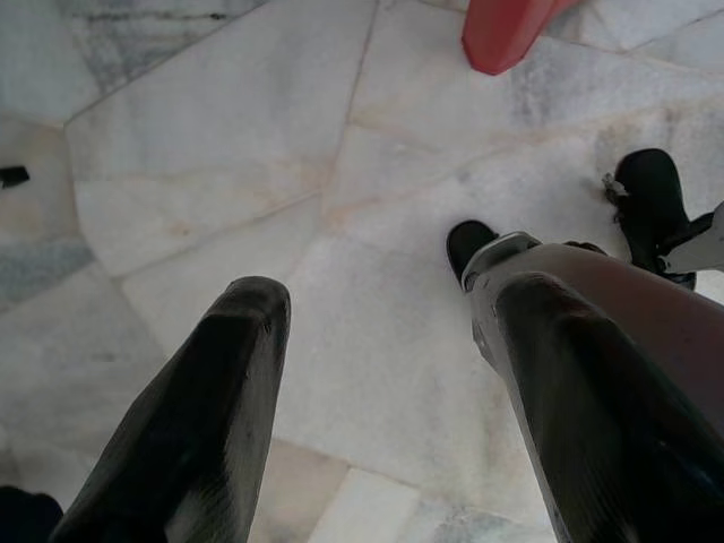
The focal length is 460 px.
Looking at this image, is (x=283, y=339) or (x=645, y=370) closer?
(x=645, y=370)

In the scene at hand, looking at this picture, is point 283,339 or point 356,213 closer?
point 283,339

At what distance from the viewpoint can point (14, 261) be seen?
68.4 centimetres

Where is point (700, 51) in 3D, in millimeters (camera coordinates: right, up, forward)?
(410, 275, 567)

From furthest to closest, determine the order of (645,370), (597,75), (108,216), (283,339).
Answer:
(108,216) > (597,75) > (283,339) > (645,370)

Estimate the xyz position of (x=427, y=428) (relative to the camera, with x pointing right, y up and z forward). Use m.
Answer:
(0.083, -0.215, 0.647)

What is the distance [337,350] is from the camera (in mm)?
648

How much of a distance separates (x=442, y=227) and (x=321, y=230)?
163 millimetres

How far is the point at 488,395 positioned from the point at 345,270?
0.26 metres

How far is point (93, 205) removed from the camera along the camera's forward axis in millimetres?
656

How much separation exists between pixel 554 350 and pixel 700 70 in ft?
2.22

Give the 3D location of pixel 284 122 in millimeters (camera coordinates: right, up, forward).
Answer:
(-111, 202, 614)

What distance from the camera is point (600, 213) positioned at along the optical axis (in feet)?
1.97

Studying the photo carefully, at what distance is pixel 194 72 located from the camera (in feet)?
2.02

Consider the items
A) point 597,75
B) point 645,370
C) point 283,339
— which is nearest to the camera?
point 645,370

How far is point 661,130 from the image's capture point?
581 millimetres

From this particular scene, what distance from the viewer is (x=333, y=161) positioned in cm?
61.5

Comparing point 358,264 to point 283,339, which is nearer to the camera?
point 283,339

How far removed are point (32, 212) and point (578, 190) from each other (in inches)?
30.20

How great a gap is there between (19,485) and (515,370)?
3.076 ft

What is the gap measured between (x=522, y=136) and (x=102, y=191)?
58.2 cm

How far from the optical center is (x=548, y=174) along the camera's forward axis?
0.60 metres

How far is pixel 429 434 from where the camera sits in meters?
0.65
